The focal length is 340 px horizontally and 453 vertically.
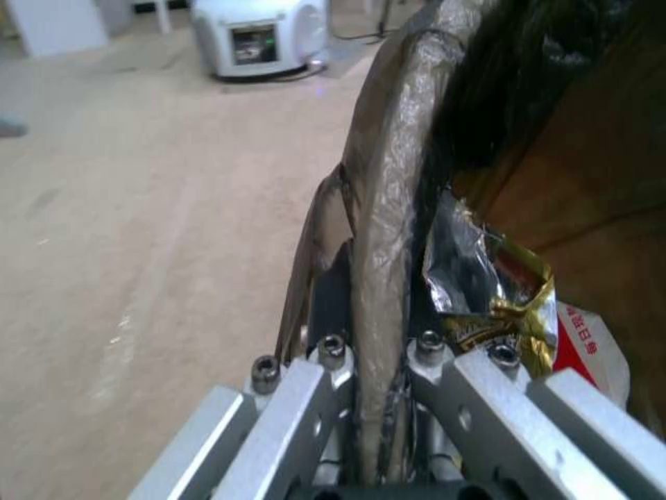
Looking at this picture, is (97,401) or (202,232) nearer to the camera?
(97,401)

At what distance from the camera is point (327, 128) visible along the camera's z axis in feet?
3.194

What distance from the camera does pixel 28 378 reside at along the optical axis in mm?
496

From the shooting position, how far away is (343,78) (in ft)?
3.992

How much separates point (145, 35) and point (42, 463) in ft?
5.722

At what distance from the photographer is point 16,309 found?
22.87 inches

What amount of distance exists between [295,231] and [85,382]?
15.01 inches

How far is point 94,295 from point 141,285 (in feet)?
0.262

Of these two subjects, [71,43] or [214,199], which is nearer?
[214,199]

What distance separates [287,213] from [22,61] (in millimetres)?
1610

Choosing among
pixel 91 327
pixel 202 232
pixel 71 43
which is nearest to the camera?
pixel 91 327

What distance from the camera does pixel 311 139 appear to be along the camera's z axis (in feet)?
3.063

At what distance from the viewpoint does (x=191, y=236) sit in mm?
689

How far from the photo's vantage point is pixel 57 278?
626 millimetres

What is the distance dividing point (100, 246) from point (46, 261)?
96 mm

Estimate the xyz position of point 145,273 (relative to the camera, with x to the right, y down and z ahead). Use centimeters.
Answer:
(-34.9, 2.7, 62.9)

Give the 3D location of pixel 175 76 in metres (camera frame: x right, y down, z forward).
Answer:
(-0.606, -0.508, 1.298)

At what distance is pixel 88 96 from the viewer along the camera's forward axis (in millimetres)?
1212

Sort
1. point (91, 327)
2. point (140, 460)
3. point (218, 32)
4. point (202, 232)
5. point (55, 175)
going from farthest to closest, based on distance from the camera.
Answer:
point (218, 32) > point (55, 175) > point (202, 232) > point (91, 327) > point (140, 460)

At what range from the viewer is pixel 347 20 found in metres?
1.722

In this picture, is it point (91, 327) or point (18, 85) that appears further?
point (18, 85)

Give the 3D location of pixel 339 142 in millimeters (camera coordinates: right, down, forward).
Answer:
(16, -223, 914)

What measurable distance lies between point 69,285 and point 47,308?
1.78 inches
